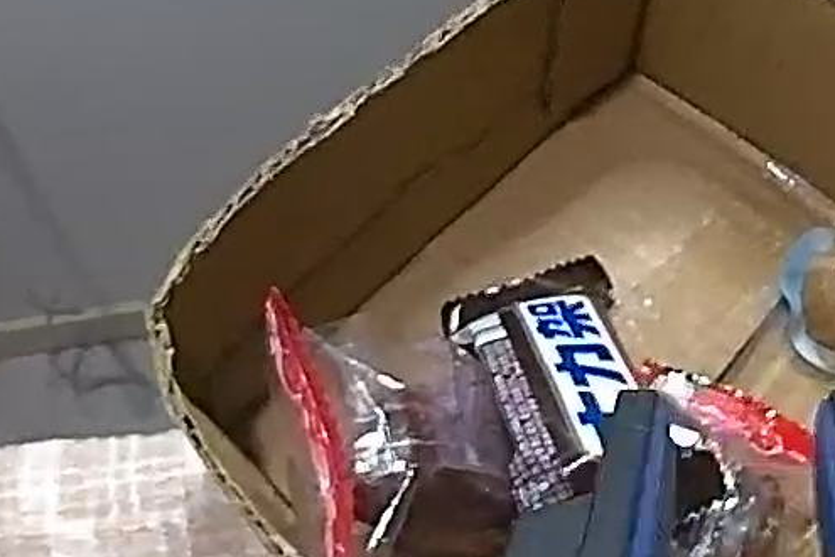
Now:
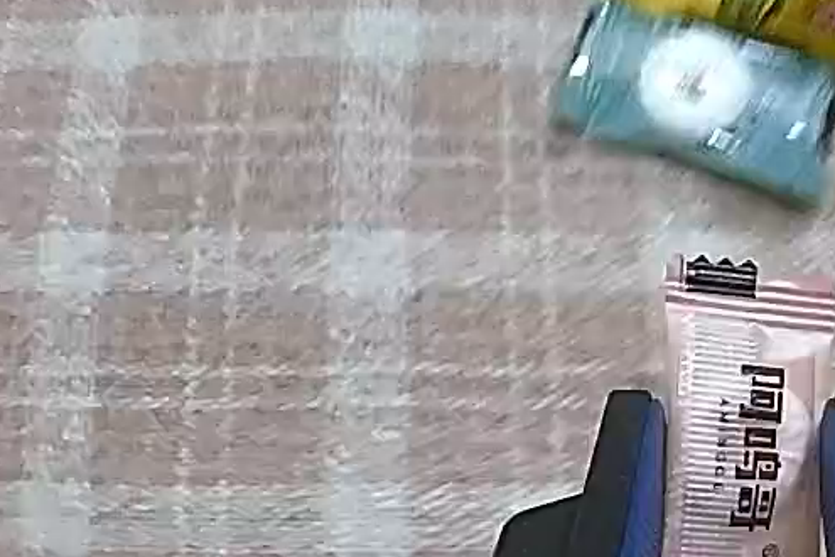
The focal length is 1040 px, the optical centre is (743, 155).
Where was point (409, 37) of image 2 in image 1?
out of view
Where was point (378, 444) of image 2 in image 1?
out of view
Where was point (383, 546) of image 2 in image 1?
out of view
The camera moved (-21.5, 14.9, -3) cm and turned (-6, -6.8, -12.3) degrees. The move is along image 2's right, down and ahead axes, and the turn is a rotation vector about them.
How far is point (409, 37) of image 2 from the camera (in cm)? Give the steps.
In image 1: out of view, so can't triangulate
Depth by eye ≈ 16.4 cm
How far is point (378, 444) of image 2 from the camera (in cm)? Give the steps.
In image 1: out of view, so can't triangulate
Depth by eye ≈ 13.6 cm
